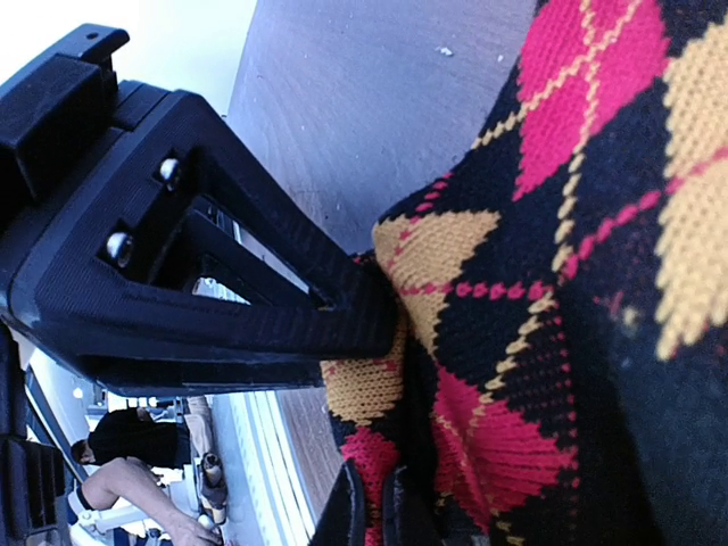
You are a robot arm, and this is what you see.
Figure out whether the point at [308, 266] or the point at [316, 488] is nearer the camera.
the point at [308, 266]
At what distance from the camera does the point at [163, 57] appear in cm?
around 45.9 cm
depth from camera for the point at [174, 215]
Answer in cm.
around 8.2 cm
